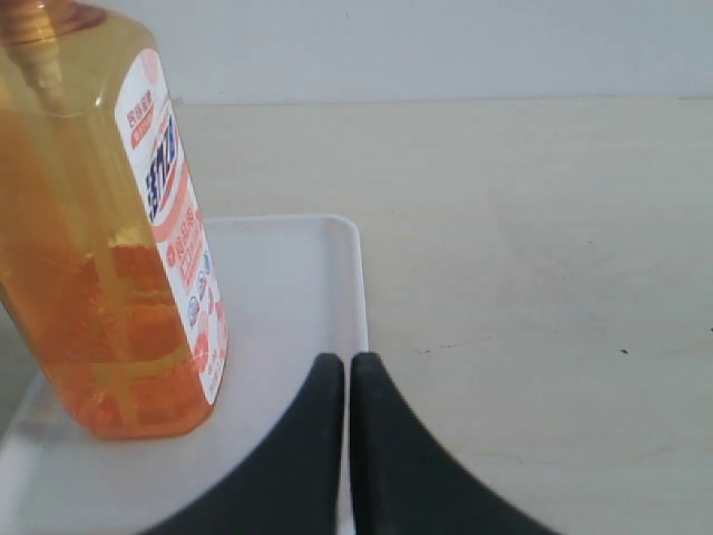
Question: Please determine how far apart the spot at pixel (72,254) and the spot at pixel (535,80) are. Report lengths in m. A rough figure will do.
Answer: 0.59

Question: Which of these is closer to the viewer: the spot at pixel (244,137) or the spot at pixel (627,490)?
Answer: spot at pixel (627,490)

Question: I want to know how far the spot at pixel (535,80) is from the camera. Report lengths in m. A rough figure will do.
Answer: 0.67

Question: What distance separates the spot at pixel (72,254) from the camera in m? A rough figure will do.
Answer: 0.23

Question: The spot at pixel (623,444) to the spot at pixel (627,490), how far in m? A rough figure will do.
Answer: 0.03

